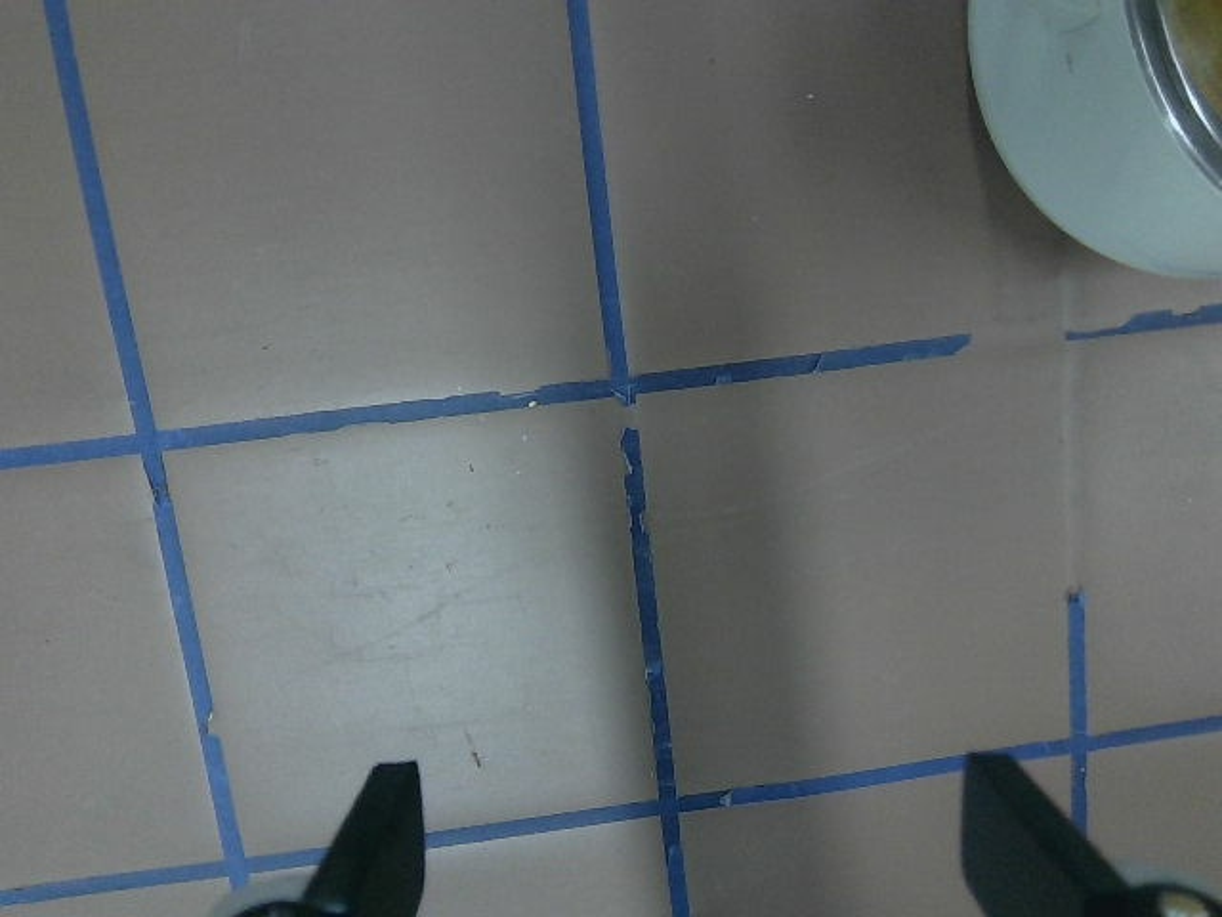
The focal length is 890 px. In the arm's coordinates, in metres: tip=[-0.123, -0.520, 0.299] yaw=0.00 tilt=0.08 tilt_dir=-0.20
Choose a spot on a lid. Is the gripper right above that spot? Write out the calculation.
Lid: at (1177, 33)
Where the gripper would land: (596, 497)
Error right in the image ≈ 0.207 m
Error up in the image ≈ 0.184 m
Image right, in the arm's axes = (cos(yaw), sin(yaw)) = (cos(0.00), sin(0.00)) = (1.000, 0.000)
Image up, in the arm's axes = (-sin(yaw), cos(yaw)) = (0.000, 1.000)
Move = error right · image right + error up · image up = 0.207 · (1.000, 0.000) + 0.184 · (0.000, 1.000) = (0.207, 0.184) m
New position = tip + move = (-0.123, -0.520) + (0.207, 0.184) = (0.084, -0.336) m
Distance to move = √(0.207² + 0.184²) = 0.277 m
Lined up (within 0.02 m)? 0.277 ≥ 0.02, so no
